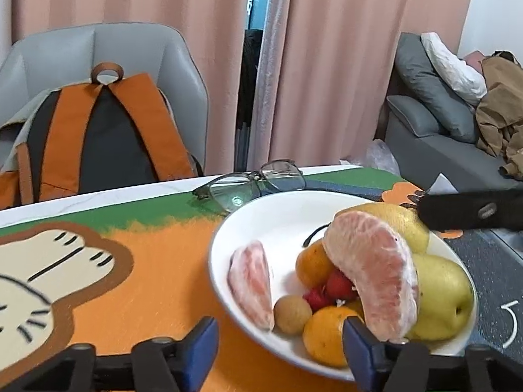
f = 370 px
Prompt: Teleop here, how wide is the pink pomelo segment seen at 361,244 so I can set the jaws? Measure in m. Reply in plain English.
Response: Roughly 0.040 m.

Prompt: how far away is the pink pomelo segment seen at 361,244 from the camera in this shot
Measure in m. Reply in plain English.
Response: It's about 0.231 m away.

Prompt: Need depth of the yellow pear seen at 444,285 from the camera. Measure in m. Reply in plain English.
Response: Its depth is about 0.217 m.

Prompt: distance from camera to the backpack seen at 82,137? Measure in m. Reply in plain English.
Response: Roughly 0.525 m from the viewpoint.

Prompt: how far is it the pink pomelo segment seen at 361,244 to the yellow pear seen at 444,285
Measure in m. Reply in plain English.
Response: Roughly 0.060 m in a straight line.

